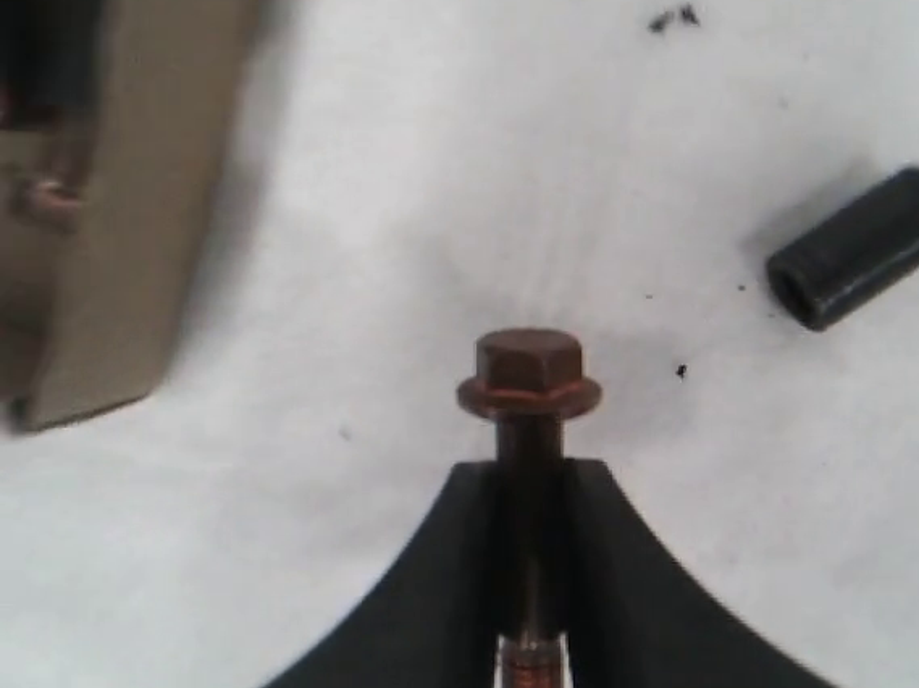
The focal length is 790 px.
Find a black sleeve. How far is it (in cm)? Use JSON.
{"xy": [864, 249], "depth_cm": 14.6}
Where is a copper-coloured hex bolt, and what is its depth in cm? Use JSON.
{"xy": [527, 394], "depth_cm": 10.5}
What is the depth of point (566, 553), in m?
0.105
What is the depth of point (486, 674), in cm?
9.6
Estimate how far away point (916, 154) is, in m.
0.158
